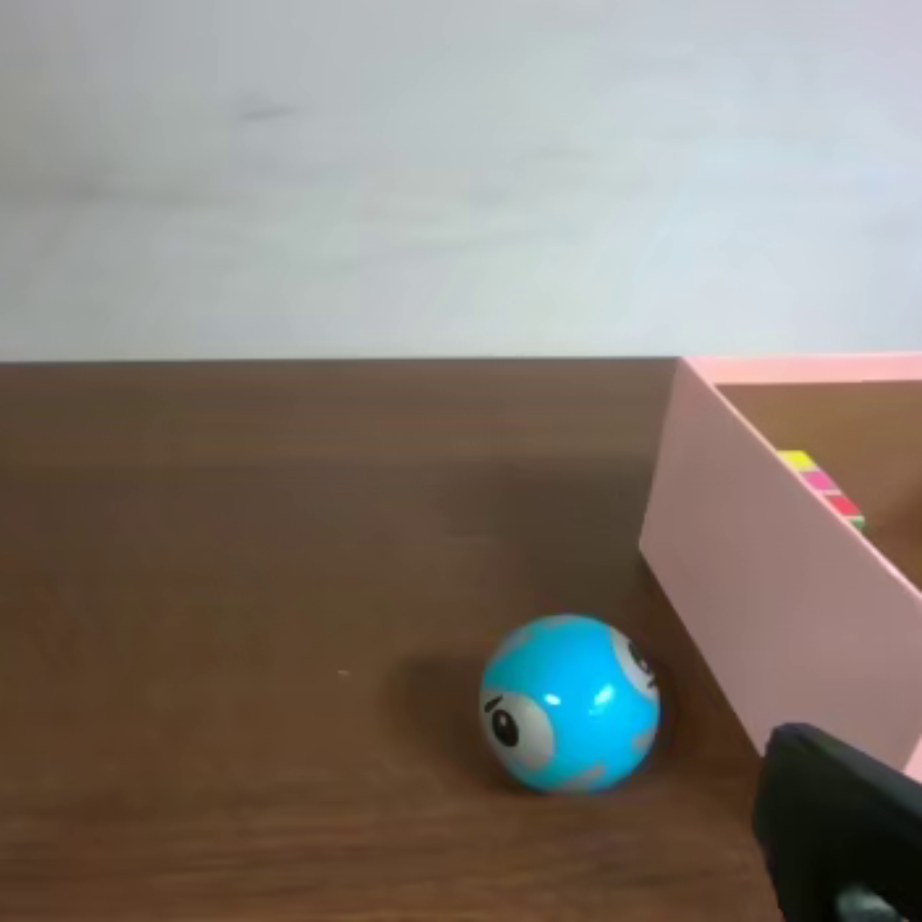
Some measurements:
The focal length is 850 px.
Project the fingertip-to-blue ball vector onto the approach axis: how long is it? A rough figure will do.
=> approx. 14 cm
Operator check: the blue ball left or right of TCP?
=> right
